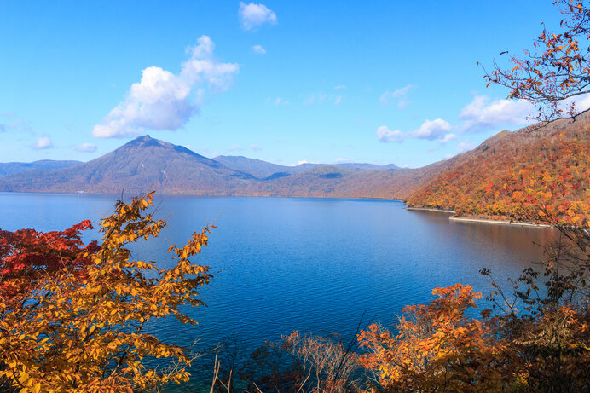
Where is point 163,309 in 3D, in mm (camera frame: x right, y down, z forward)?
(-2753, 2370, 6906)

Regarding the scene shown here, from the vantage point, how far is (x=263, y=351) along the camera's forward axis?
2039 cm

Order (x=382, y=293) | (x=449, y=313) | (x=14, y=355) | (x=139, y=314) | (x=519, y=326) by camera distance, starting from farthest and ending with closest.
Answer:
(x=382, y=293) → (x=449, y=313) → (x=519, y=326) → (x=139, y=314) → (x=14, y=355)

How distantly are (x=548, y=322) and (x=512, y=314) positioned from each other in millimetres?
3624

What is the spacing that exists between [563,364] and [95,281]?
9.02 meters

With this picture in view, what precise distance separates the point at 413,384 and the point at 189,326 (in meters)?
21.3

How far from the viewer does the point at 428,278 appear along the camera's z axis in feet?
125

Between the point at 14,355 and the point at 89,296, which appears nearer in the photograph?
the point at 14,355

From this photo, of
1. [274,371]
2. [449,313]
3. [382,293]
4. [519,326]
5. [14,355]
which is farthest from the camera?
[382,293]

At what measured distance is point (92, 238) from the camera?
5800 centimetres

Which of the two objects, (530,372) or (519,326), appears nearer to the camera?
(530,372)

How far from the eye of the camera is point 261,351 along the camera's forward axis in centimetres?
1986

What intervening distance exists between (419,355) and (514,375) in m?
5.78

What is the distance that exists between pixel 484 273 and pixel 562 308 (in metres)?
3.54

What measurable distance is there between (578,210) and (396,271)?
6556 cm

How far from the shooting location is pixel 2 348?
5.05 metres

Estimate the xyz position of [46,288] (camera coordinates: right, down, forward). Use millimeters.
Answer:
(-6728, 2493, 8945)

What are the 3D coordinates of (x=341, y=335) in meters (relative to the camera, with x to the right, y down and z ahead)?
(3.20, 9.56, 22.73)

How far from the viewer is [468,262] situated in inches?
1804

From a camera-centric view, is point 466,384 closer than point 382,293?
Yes

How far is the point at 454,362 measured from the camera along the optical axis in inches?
240

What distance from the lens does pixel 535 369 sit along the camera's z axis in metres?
5.84

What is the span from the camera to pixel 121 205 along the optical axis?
22.3ft
